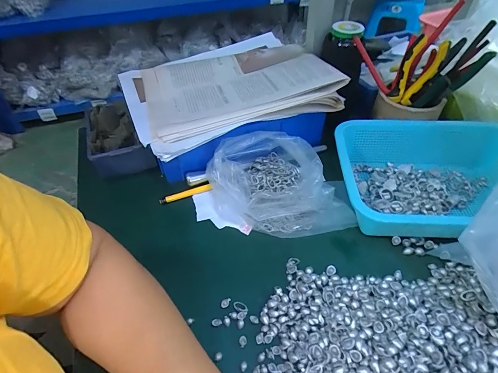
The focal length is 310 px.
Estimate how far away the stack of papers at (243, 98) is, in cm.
50.3
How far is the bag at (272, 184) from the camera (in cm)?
44.2
